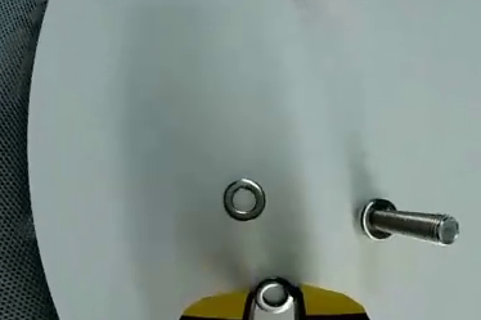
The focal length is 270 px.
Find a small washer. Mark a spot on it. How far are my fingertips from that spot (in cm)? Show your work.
Where the fingertips would meet: at (284, 280), depth ≈ 12.8 cm
Small washer: at (248, 185), depth ≈ 12.8 cm
Ahead = object depth − fingertip depth = 12.8 − 12.8 = 0.0 cm
Right of the fingertips ≈ -1.7 cm
Down from the fingertips ≈ -4.8 cm
Total distance = √(ahead² + right² + down²) = √(0.0² + (-1.7)² + (-4.8)²) = 5.1 cm
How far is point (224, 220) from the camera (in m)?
0.127
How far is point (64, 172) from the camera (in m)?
0.127
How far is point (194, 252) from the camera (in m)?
0.125
